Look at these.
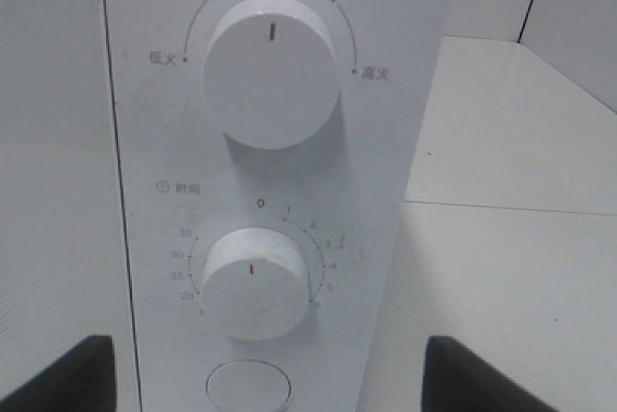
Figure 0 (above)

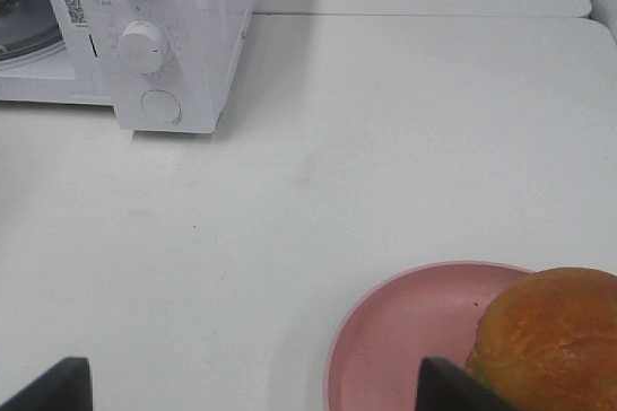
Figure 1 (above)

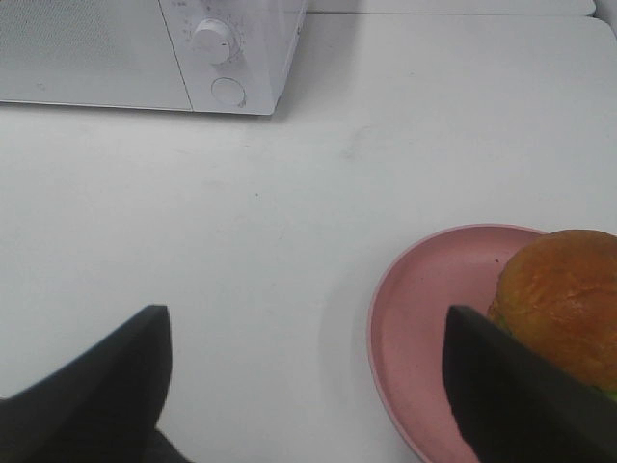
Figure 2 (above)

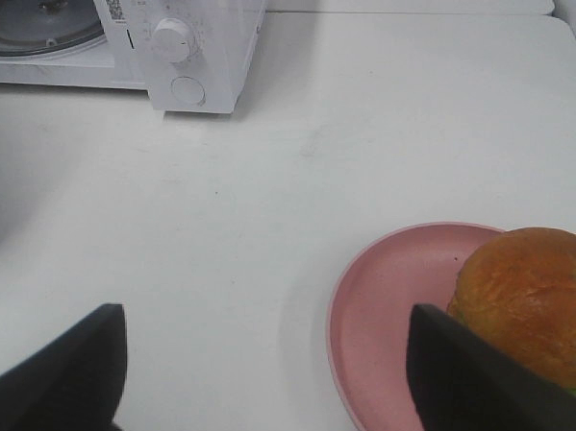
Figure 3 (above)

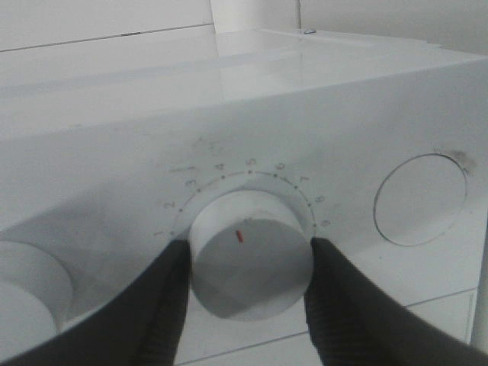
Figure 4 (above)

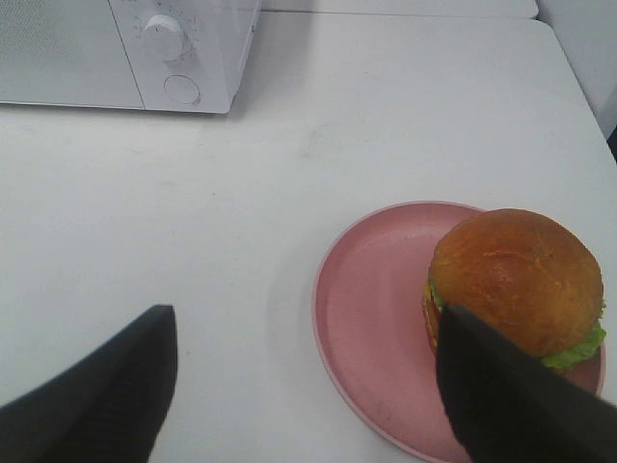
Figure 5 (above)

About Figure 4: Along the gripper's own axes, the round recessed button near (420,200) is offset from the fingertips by 0.062 m right, 0.014 m up and 0.018 m forward.
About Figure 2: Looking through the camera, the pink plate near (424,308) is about 0.370 m away.
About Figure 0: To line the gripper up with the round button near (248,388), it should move 0.008 m left and 0.071 m down.
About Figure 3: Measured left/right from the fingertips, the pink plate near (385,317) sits 0.093 m right.
